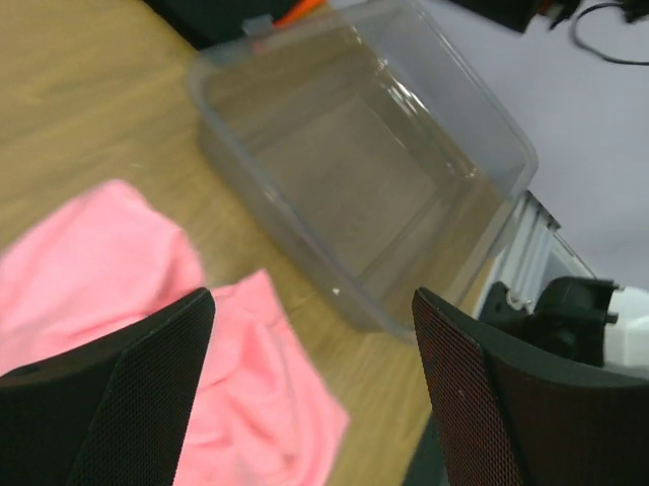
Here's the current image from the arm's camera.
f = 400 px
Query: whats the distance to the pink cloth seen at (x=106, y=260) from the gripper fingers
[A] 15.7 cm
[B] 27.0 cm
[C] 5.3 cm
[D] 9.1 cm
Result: [A] 15.7 cm
